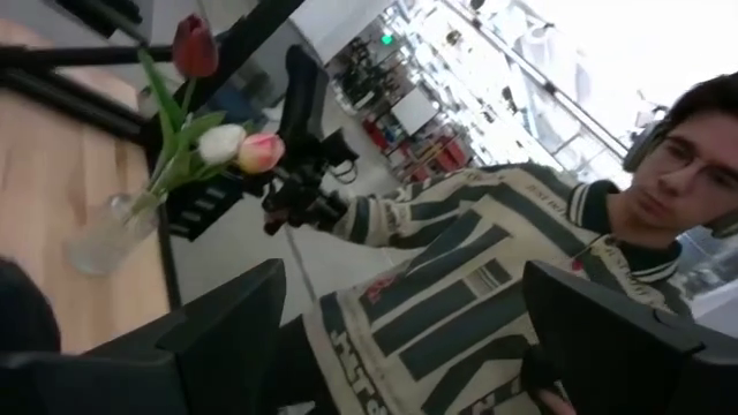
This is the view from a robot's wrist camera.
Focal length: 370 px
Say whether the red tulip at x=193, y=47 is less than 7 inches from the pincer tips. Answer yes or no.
no
